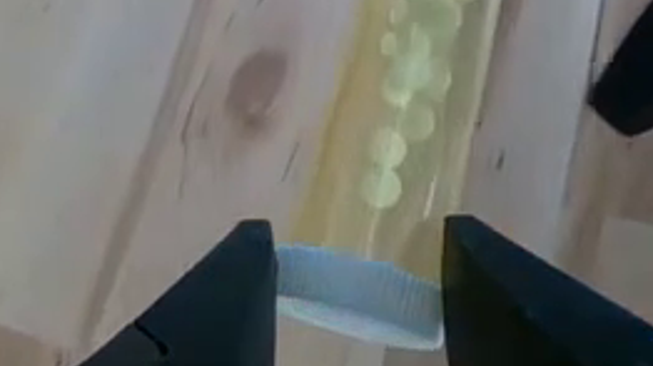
### How far does the camera sit from the spot at pixel column 477, row 170?
[1] 13.5 cm [2] 27.4 cm [3] 6.6 cm
2

### Of the two, the spot at pixel column 193, row 334 and the spot at pixel column 370, row 80, which is closest to the camera?
[1] the spot at pixel column 193, row 334 [2] the spot at pixel column 370, row 80
1

### Which one's nearer, the spot at pixel column 405, row 16 or the spot at pixel column 85, row 138?
[1] the spot at pixel column 405, row 16 [2] the spot at pixel column 85, row 138
1

### depth from camera for the spot at pixel column 108, row 322
[1] 12.0 cm [2] 5.6 cm [3] 25.6 cm
3

### dist the spot at pixel column 255, row 125 to the spot at pixel column 193, row 334?
[1] 12.7 cm [2] 20.5 cm
2

### Distance of the spot at pixel column 255, row 125 from the lens?
[1] 27.5 cm [2] 19.0 cm
1

